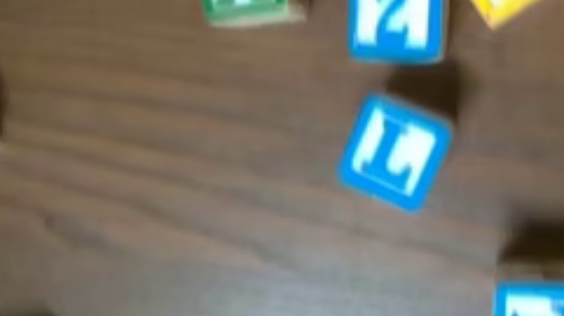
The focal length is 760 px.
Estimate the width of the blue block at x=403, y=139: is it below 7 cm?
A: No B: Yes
B: Yes
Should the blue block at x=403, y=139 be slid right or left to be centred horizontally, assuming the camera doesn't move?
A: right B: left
B: left
